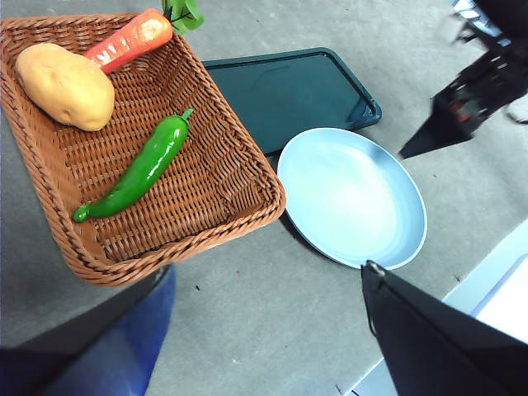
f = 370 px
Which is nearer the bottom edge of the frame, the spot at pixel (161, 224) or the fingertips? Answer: the fingertips
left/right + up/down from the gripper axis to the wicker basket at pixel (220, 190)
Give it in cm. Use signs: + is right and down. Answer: [-5.4, 6.0]
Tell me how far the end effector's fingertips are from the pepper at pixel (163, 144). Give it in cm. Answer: 27.7
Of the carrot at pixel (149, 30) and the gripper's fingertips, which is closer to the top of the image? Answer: the carrot at pixel (149, 30)
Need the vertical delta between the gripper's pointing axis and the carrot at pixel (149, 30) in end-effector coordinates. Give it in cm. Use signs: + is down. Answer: -9.9
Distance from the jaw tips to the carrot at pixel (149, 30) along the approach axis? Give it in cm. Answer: 34.7
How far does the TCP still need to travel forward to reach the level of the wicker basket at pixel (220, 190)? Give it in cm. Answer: 27.0
